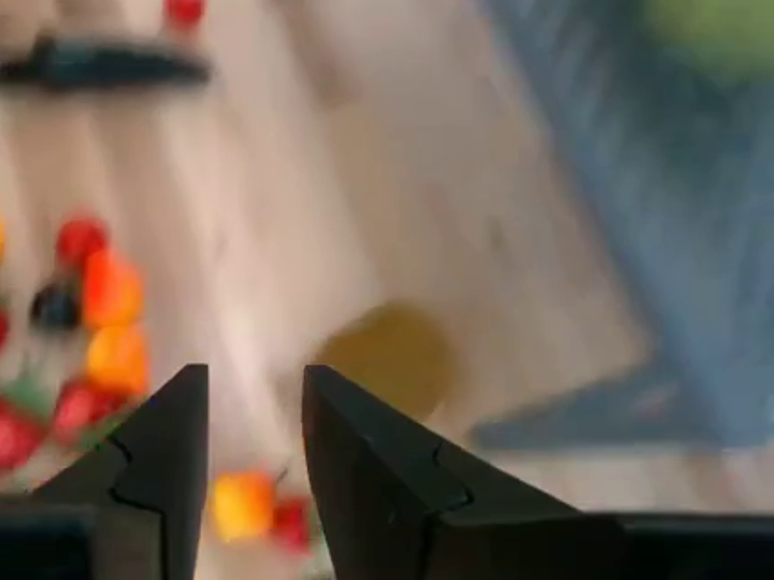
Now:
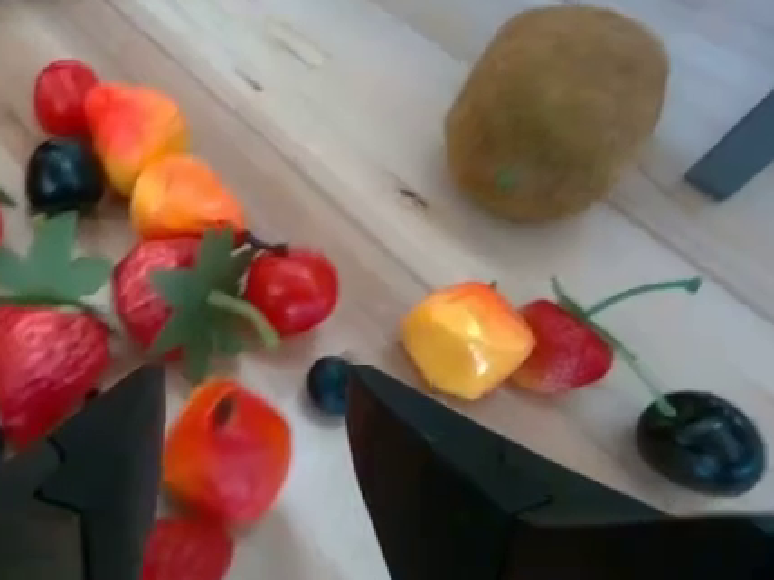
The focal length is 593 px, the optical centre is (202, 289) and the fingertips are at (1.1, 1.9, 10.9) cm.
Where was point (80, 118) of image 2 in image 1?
[81, 265]
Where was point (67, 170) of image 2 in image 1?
[58, 309]
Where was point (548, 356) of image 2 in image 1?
[283, 525]
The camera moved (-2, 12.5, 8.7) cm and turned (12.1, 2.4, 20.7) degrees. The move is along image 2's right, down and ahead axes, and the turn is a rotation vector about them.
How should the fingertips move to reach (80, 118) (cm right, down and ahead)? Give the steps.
In image 1: (81, 265)
Lens distortion: small
Corrected for the turn = (81, 265) rotated by (-12.1, -2.4, -20.7) degrees = (75, 440)
Shift in y = 440 - 118 = 322 px
Pixels from centre = 440 - 289 = 151 px
Depth = (focal length * move down - pixels from centre * move ahead) / shift = (593 * 12.5 - 151 * 8.7) / 322 = (7412.5 - 1313.7) / 322 = 6098.8 / 322 = 18.9 cm
Right of the camera = (x - centre x) * depth / focal length = (80 - 202) * 18.9 / 593 = -3.9 cm
Down from the camera = (y - centre y) * depth / focal length = (118 - 289) * 18.9 / 593 = -5.5 cm
Offset = (right, down, depth) - fingertips = (-3.9, -5.5, 18.9) - (1.1, 1.9, 10.9) = (-5.0, -7.4, 8.0) cm
Would the fingertips close on that exact spot? no
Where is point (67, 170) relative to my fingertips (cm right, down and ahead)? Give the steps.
In image 1: (58, 309)
Lens distortion: small
Corrected for the turn = (58, 309) rotated by (-12.1, -2.4, -20.7) degrees = (66, 493)
Shift in y = 493 - 170 = 323 px
Pixels from centre = 493 - 289 = 204 px
Depth = (focal length * move down - pixels from centre * move ahead) / shift = (593 * 12.5 - 204 * 8.7) / 323 = (7412.5 - 1774.8) / 323 = 5637.7 / 323 = 17.5 cm
Right of the camera = (x - centre x) * depth / focal length = (67 - 202) * 17.5 / 593 = -4.0 cm
Down from the camera = (y - centre y) * depth / focal length = (170 - 289) * 17.5 / 593 = -3.5 cm
Offset = (right, down, depth) - fingertips = (-4.0, -3.5, 17.5) - (1.1, 1.9, 10.9) = (-5.1, -5.4, 6.6) cm
Would the fingertips close on that exact spot? no
